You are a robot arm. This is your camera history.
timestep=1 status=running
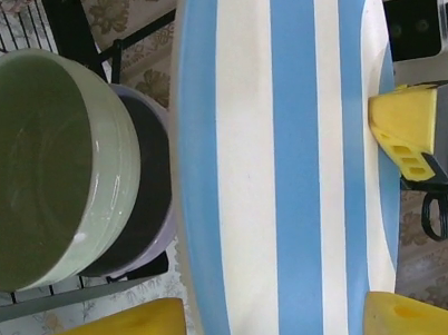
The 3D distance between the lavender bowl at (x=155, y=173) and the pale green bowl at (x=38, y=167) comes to 8.5 cm.
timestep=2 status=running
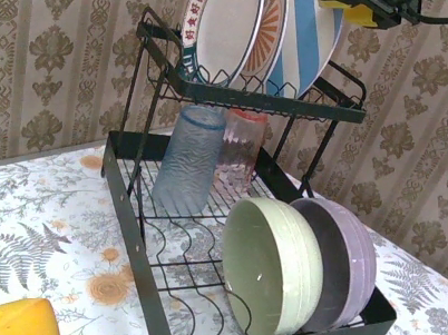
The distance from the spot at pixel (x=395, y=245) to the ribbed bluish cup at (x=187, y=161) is 43.3 cm.
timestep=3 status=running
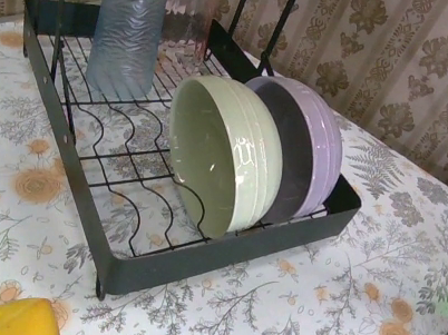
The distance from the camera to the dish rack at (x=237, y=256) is 41.2 cm.
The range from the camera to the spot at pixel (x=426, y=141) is 74.6 cm.
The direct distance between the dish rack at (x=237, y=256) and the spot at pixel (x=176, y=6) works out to 33.8 cm.
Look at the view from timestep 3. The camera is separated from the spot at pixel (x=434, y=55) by 67.6 cm.
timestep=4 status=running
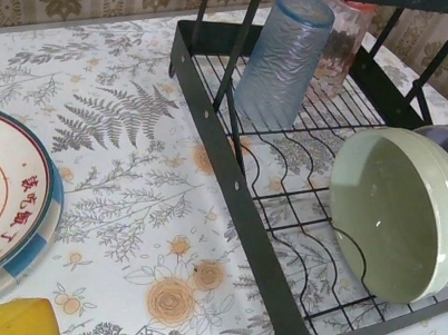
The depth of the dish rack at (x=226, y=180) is 42.3 cm.
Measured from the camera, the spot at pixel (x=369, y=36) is 81.2 cm away.
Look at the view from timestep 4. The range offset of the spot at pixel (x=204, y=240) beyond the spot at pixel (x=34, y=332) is 33.1 cm.
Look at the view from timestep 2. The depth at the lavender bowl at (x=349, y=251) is 44.4 cm.
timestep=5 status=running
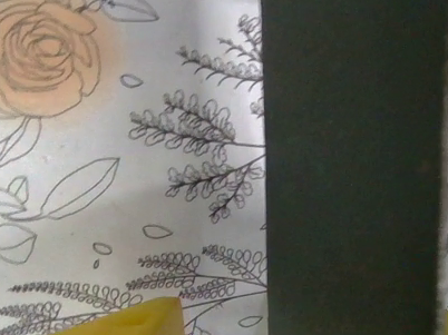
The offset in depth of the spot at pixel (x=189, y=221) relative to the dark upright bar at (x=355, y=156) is 5.8 cm.
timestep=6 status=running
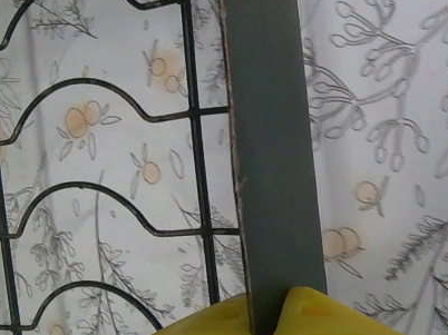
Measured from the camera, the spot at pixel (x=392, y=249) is 13.0 cm away.
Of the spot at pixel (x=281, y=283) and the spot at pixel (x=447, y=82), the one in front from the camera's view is the spot at pixel (x=281, y=283).
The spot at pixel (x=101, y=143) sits 18.1 cm from the camera.
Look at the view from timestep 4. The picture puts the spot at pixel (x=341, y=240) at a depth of 44.2 cm.
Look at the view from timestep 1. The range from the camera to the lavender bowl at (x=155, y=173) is 32.8 cm.
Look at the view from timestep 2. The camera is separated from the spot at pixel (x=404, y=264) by 73.2 cm.
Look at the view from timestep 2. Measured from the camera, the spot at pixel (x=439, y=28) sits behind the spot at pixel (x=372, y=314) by 17.5 cm.
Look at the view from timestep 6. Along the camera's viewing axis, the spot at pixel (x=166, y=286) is 17.1 cm out.
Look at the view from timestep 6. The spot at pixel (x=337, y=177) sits 13.7 cm from the camera.
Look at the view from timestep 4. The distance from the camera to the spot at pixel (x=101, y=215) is 41.4 cm.
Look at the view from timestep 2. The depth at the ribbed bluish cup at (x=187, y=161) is 59.9 cm.
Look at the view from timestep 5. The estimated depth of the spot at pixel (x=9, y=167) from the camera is 10.0 cm.
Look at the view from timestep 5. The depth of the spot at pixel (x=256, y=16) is 10.6 cm.
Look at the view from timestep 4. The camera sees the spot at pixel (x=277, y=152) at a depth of 49.7 cm.
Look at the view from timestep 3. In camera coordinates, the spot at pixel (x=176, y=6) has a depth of 56.3 cm.
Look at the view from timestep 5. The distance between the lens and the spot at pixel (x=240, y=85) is 10.8 cm.
